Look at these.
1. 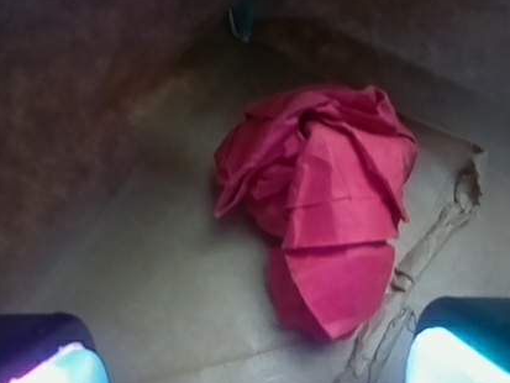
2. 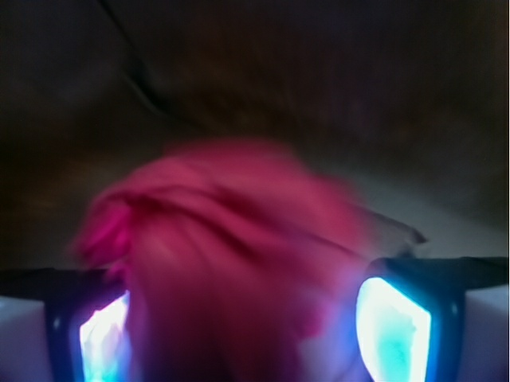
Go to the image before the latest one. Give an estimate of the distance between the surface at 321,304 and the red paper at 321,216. 0.8 inches
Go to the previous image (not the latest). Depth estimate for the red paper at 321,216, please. 3.5 inches
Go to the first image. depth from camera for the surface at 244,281 4.8 inches
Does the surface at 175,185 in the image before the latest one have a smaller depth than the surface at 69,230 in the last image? no
